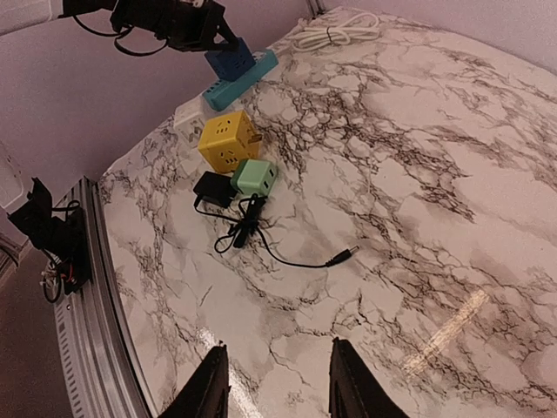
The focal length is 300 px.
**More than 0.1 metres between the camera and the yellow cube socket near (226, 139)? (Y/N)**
Y

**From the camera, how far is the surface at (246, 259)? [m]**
Estimated at 0.328 metres.

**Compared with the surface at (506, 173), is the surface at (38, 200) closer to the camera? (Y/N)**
N

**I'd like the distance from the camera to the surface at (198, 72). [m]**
Close to 0.651 metres.

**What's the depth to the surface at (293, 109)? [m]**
I'd estimate 0.442 metres.

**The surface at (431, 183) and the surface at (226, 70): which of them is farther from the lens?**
The surface at (226, 70) is more distant.

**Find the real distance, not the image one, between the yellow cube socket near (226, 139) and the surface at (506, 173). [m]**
Straight line: 0.333 metres.

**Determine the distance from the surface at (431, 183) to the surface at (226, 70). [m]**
Around 0.374 metres, point to point.

